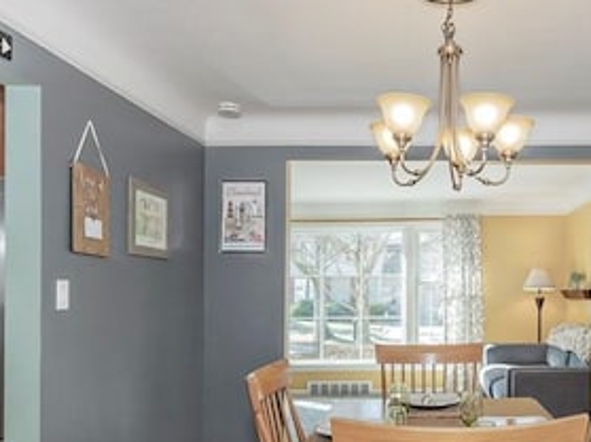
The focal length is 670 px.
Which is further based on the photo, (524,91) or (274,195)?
(274,195)

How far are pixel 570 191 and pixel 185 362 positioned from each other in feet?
15.2

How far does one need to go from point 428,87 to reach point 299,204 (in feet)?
15.2

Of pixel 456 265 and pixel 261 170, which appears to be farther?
pixel 456 265

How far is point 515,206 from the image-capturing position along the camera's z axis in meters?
7.67

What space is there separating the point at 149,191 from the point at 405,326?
16.1 ft

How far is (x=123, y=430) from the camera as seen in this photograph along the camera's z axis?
10.8 ft

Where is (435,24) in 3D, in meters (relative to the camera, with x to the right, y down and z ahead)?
(0.57, -0.79, 2.73)

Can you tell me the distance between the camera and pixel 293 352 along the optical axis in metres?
8.08

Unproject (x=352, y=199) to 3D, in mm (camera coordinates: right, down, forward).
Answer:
(692, -238, 7858)

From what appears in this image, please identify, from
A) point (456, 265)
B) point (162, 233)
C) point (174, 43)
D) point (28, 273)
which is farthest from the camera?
point (456, 265)

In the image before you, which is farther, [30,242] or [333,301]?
[333,301]

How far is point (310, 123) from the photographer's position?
4283 millimetres

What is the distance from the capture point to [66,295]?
2846mm

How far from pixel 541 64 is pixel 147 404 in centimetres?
258

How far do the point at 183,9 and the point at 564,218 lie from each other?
20.4 ft

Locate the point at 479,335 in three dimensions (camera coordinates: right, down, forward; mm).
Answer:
(2181, 1353, 7630)

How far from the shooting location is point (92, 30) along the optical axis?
10.0 ft

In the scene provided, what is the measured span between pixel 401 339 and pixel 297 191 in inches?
85.5

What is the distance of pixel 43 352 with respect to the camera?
2659 millimetres

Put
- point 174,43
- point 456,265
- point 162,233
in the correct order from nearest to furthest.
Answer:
1. point 174,43
2. point 162,233
3. point 456,265

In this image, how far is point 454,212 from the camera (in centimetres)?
782

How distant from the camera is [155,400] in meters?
3.67
